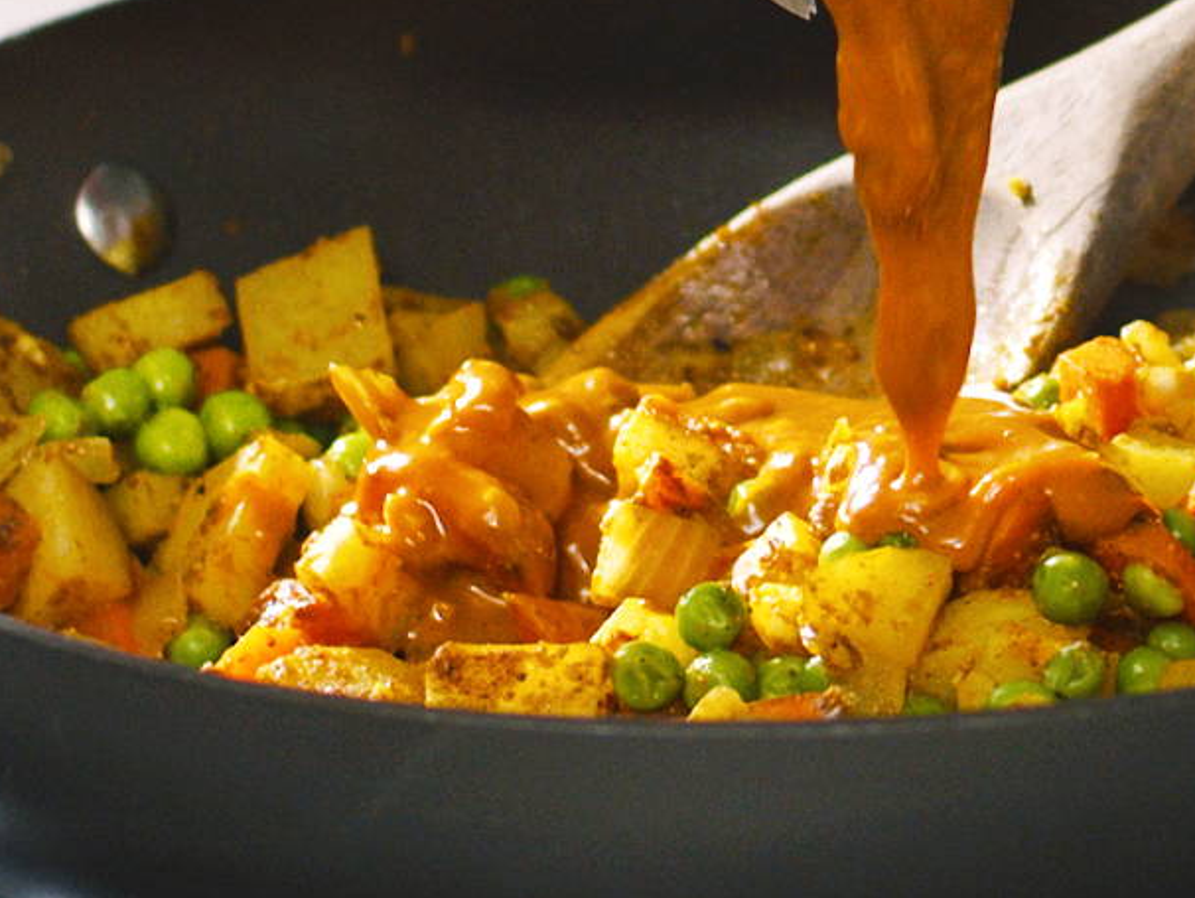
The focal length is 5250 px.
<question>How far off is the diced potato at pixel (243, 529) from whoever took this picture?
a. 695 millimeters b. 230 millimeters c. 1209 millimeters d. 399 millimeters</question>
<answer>a.</answer>
